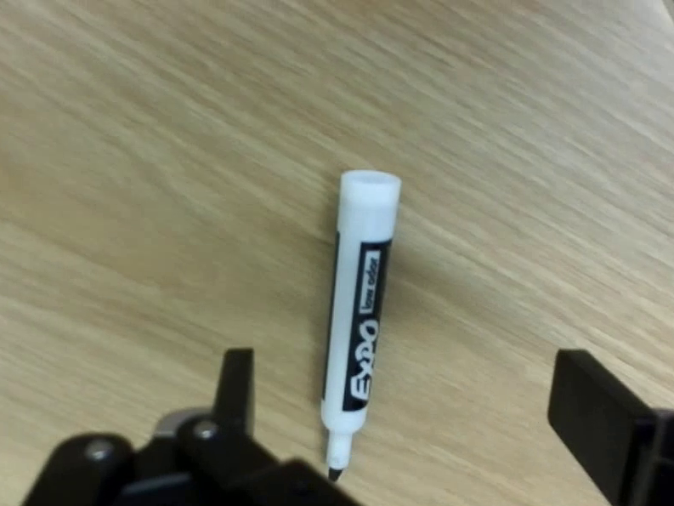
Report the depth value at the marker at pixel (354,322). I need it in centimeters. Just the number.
20.7
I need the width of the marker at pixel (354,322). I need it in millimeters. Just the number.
17
